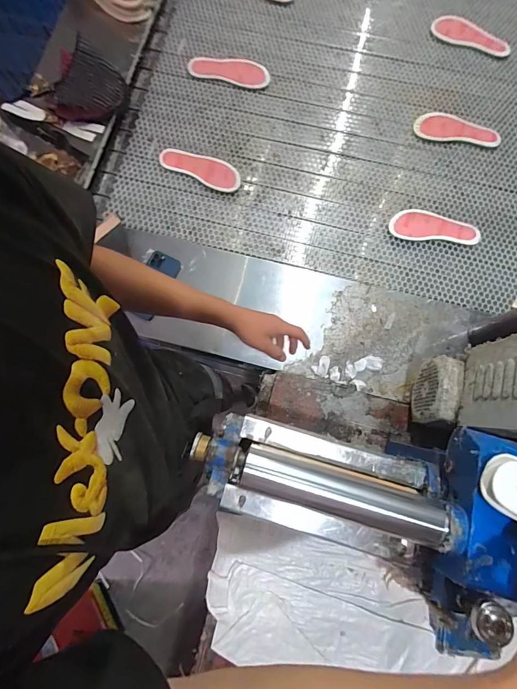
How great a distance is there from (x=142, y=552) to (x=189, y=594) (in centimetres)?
25.4

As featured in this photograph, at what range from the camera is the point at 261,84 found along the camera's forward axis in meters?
0.93

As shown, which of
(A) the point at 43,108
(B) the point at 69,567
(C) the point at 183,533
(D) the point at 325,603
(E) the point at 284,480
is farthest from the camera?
(C) the point at 183,533

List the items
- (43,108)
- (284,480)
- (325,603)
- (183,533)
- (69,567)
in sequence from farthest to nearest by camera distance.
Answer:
(183,533) > (43,108) > (325,603) > (284,480) > (69,567)

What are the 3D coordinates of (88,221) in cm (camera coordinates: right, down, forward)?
(-20.5, -14.9, 42.7)

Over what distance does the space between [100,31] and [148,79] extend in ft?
0.61

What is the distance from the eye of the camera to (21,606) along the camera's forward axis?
212mm

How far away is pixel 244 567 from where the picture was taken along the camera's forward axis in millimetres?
697

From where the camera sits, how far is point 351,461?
502 mm

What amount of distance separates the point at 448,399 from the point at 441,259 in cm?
41.9

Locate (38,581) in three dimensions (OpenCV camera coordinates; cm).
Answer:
(-13.7, 14.9, 22.3)

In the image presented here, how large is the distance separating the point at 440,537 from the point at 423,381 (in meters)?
0.35

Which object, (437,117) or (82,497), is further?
(437,117)

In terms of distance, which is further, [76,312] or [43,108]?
[43,108]

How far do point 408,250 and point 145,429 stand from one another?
0.77m

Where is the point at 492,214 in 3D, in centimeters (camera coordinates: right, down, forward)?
(59.4, -32.9, 88.1)

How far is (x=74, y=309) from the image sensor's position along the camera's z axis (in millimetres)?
279

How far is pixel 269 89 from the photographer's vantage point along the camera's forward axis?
3.085 feet

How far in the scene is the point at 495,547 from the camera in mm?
399

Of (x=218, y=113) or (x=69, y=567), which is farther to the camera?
(x=218, y=113)

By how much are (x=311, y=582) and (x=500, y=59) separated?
1365mm

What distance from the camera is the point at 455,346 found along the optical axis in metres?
0.79

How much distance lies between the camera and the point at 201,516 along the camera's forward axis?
1457mm
